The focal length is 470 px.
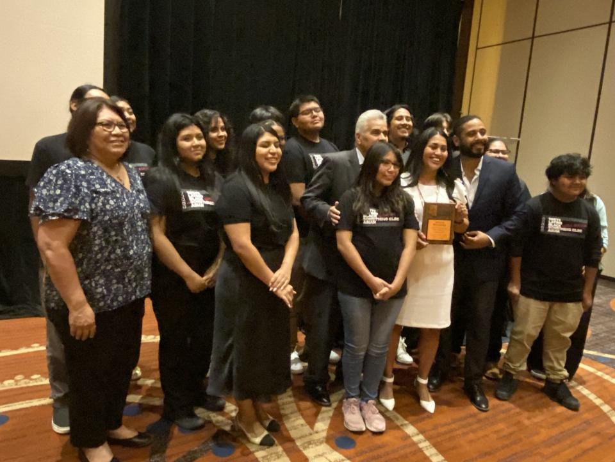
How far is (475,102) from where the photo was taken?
6.93 metres

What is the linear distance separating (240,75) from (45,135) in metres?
2.11

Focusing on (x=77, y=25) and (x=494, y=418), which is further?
(x=77, y=25)

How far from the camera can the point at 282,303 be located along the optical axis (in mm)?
2049

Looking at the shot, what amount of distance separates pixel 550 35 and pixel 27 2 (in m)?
5.84

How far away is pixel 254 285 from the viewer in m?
1.96

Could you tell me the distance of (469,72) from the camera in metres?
6.96

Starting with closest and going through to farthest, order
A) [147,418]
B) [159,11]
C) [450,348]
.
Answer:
[147,418]
[450,348]
[159,11]

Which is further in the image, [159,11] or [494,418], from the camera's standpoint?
[159,11]

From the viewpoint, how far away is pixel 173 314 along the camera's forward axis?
2.10 meters

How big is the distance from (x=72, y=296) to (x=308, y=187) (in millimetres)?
1270

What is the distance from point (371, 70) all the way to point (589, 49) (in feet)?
8.44

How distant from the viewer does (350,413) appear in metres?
2.32

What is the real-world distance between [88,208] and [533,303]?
233cm

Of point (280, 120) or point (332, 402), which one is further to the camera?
point (280, 120)

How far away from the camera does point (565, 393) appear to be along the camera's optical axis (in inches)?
107

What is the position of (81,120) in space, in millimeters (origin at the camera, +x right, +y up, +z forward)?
(-796, 387, 1641)

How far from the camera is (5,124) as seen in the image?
343 centimetres

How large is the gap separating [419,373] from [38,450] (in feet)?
6.20

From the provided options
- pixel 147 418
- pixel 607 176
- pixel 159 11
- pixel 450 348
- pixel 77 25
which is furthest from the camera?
pixel 607 176

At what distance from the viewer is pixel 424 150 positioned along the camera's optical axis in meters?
2.36

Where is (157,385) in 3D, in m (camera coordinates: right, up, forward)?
(-0.85, -0.87, 2.64)

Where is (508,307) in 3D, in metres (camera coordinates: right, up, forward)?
(1.49, -0.56, 3.43)
